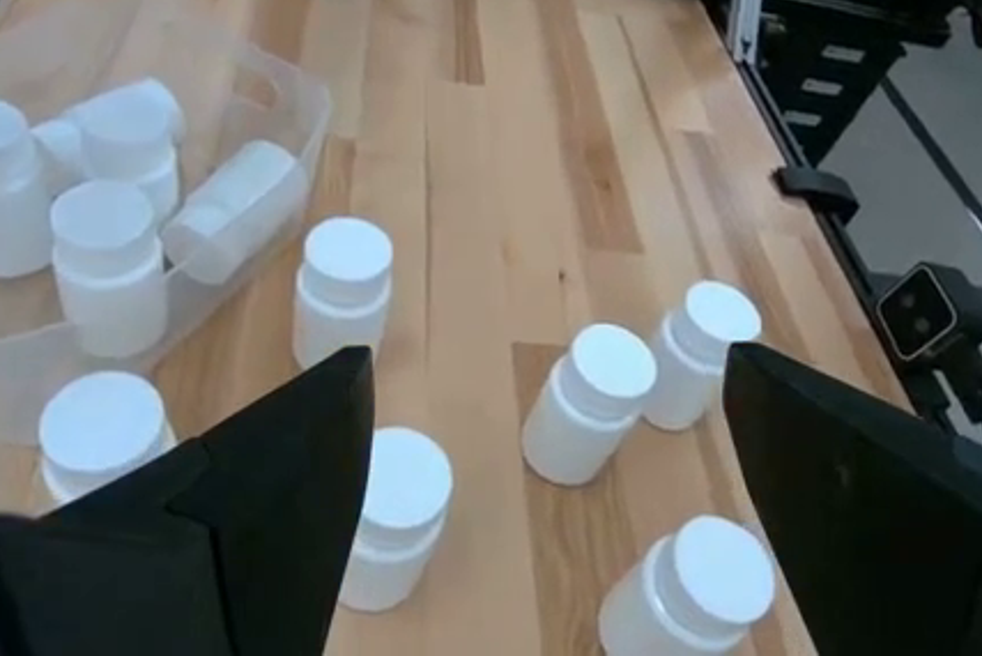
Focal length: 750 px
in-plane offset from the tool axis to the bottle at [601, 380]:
1.3 in to the right, 3.5 in down
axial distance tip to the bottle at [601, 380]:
6.1 in
